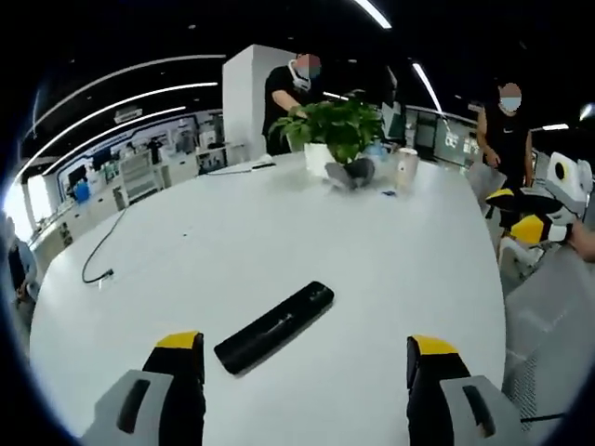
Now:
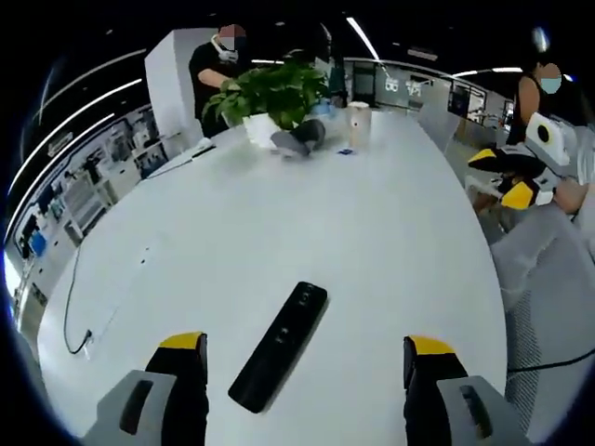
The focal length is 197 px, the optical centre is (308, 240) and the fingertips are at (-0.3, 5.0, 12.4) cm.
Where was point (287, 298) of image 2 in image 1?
[298, 290]
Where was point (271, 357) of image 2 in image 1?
[267, 332]
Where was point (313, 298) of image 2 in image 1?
[322, 296]
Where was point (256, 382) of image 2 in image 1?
[245, 349]
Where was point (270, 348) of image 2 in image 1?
[269, 325]
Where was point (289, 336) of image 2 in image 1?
[289, 319]
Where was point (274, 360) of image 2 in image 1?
[269, 335]
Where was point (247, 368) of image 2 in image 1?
[243, 334]
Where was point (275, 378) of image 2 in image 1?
[264, 349]
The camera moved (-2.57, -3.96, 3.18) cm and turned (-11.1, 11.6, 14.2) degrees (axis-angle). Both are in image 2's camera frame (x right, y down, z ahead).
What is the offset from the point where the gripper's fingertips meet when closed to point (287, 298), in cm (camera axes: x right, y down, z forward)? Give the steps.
In image 1: (298, 290)
Lens distortion: small
Without the rotation = (298, 290) rotated by (11.1, -11.6, -14.2) degrees = (266, 258)
Disparity in y = 258 − 298 = -40 px
Pixels from centre = 258 − 240 = 18 px
Depth = (focal length × move down − pixels from centre × move ahead) / disparity = (197 × (-3.96) − 18 × 3.18) / (-40) = (-780.12 − 57.24) / (-40) = -837.36 / (-40) = 20.9 cm
Right of the camera ≈ -2.3 cm
Down from the camera ≈ 6.4 cm
Offset = (right, down, depth) − fingertips = (-2.3, 6.4, 20.9) − (-0.3, 5.0, 12.4) = (-2.0, 1.4, 8.5) cm
Would closing now pinch that exact spot? no
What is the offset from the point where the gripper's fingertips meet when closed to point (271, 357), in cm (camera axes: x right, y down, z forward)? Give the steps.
In image 1: (267, 332)
Lens distortion: too large to triangulate
Depth ≈ 16.0 cm
Right of the camera ≈ -3.6 cm
Down from the camera ≈ 11.0 cm
Offset = (right, down, depth) − fingertips = (-3.6, 11.0, 16.0) − (-0.3, 5.0, 12.4) = (-3.3, 6.0, 3.6) cm
Would closing now pinch that exact spot? no
